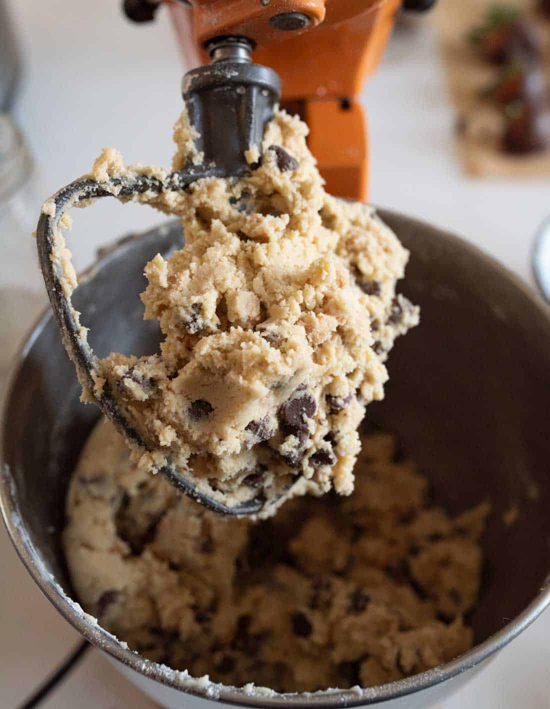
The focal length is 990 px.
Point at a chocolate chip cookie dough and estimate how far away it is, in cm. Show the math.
Pixel: (274, 573)
Opposite edges: (67, 553), (475, 595)
Size in pixels = √((475 - 67)² + (595 - 553)²) = 410 px
True size ≈ 16.5 cm
Distance from the camera = focal length · true size / size in pixels = 990 · 16.5 / 410 = 39.8 cm
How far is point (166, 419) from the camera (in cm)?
31.0
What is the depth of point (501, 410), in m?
0.415
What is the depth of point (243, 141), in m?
0.326
